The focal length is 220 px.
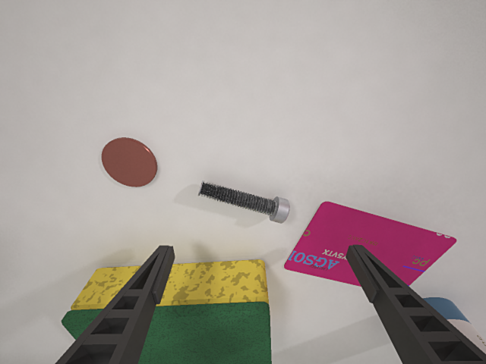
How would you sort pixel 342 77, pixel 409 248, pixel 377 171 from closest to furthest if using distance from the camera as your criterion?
1. pixel 342 77
2. pixel 377 171
3. pixel 409 248

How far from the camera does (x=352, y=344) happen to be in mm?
187

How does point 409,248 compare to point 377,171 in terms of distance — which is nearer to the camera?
point 377,171

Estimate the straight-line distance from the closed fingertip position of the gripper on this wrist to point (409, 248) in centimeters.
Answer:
9.3

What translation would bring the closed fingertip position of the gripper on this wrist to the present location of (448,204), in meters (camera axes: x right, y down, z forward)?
(0.098, -0.021, 0.011)

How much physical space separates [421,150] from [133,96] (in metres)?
0.128

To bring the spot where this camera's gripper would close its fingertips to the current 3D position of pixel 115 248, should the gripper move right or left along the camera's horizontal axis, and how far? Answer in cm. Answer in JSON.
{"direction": "left", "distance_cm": 8.4}

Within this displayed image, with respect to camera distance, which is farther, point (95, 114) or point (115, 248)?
point (115, 248)

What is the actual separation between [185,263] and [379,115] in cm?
12.9

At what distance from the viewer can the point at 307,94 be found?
0.090 metres

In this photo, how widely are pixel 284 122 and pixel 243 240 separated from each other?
7.0cm

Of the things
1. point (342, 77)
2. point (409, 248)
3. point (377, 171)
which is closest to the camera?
point (342, 77)

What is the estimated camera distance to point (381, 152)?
0.102 metres

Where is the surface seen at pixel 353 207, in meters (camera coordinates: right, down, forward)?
(0.058, 0.013, 0.118)

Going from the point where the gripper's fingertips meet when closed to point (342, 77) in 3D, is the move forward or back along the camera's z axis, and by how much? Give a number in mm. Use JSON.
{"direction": "back", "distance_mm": 19}

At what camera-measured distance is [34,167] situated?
0.106 meters

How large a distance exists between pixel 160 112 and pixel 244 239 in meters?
0.079

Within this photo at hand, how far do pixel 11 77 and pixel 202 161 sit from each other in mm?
79

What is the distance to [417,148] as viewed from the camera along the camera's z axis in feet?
0.332

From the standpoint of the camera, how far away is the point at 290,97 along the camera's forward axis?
91 mm

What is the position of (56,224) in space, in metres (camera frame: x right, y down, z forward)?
(-0.103, 0.024, 0.124)

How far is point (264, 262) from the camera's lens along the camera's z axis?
138 mm

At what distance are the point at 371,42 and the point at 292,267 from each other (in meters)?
0.120

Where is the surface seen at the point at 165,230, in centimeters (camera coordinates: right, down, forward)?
(-4.4, 2.7, 12.6)

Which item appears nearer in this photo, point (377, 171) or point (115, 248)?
point (377, 171)

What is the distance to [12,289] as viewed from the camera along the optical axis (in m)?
0.152

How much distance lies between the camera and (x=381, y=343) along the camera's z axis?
0.612 ft
